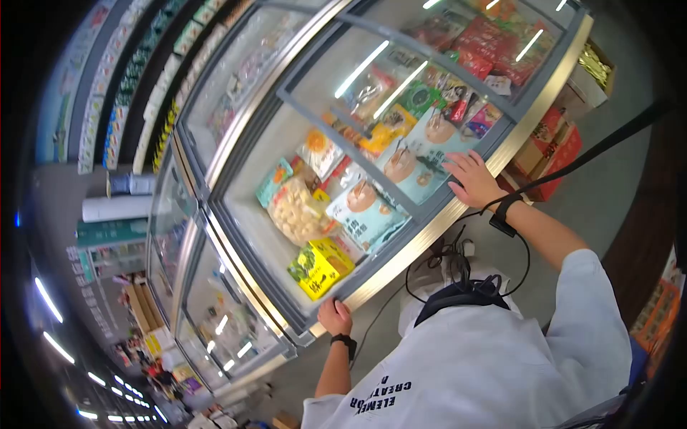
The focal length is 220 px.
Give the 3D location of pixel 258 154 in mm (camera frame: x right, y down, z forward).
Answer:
(-402, -267, 823)

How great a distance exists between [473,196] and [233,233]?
84.7cm

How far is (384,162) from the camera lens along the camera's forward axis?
0.750 m

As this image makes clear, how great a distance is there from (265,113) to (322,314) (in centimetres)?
72.5

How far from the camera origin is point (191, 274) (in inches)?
40.41

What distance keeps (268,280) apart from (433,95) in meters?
0.992

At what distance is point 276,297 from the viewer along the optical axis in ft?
2.409

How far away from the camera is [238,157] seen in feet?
2.520

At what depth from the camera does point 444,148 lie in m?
0.706

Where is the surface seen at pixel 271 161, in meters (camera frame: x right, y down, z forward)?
(-0.375, -0.255, 0.911)

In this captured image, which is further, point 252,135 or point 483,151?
point 252,135

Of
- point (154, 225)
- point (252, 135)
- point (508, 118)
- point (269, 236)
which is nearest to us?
point (508, 118)

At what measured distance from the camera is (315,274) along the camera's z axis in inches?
30.83

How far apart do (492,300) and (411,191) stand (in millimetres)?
404

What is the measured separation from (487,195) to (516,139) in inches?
6.94

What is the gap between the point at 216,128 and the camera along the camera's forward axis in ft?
3.656

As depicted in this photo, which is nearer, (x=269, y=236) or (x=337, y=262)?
(x=337, y=262)

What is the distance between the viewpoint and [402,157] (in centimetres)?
69.8

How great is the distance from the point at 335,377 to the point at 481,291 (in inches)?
15.53

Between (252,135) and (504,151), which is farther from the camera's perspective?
(252,135)

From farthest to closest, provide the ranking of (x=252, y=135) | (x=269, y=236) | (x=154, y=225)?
(x=154, y=225) > (x=269, y=236) > (x=252, y=135)

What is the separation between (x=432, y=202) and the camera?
1.711 feet

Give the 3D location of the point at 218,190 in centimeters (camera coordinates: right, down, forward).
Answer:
(-59.2, -12.1, 81.6)
